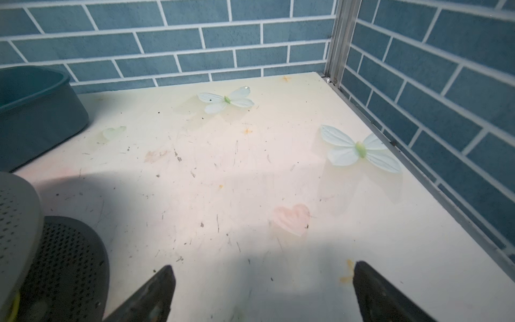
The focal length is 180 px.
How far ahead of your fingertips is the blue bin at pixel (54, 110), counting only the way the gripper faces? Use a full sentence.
The approach-axis offset between the TCP and the blue bin is 189 millimetres.

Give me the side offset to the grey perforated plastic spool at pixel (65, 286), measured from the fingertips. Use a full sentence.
Seen from the wrist camera, the grey perforated plastic spool at pixel (65, 286) is offset from the fingertips by 154 millimetres left.

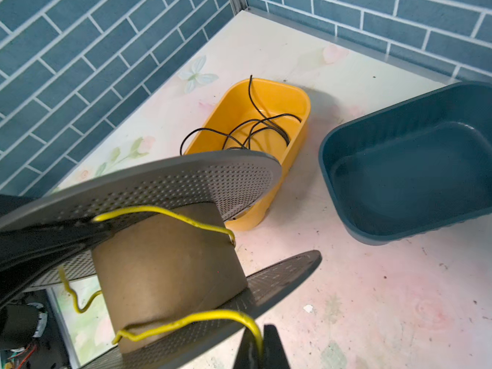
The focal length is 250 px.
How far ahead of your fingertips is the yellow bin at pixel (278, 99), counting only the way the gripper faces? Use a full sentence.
The approach-axis offset between the TCP and the yellow bin is 411 millimetres.

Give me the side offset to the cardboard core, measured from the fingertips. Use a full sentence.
Seen from the wrist camera, the cardboard core is offset from the fingertips by 47 millimetres left.

